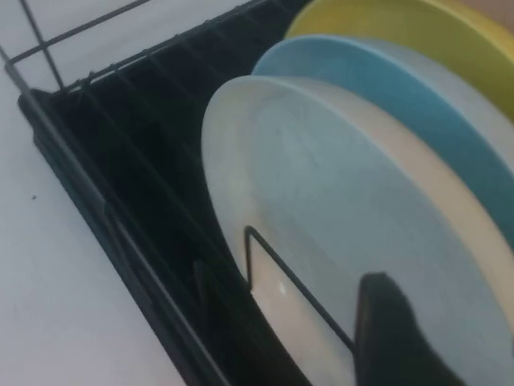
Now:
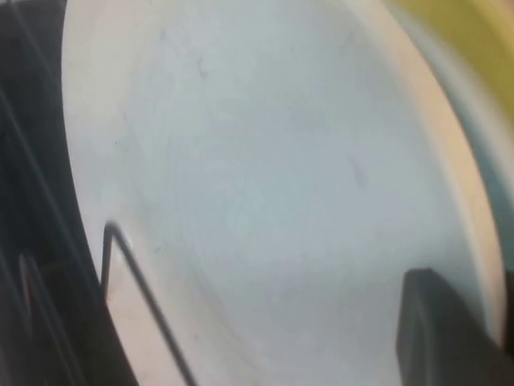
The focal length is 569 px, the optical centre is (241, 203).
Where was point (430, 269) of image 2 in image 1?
moved
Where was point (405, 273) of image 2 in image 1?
moved
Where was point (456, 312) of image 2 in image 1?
on the gripper
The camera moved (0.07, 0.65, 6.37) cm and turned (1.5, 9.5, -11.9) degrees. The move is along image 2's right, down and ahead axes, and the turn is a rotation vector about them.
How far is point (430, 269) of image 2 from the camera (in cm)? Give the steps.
Same point in image 1: it moved, so can't triangulate
Depth by eye ~ 11.2 cm
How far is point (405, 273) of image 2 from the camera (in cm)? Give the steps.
Same point in image 1: it moved, so can't triangulate
Depth by eye ~ 11.6 cm
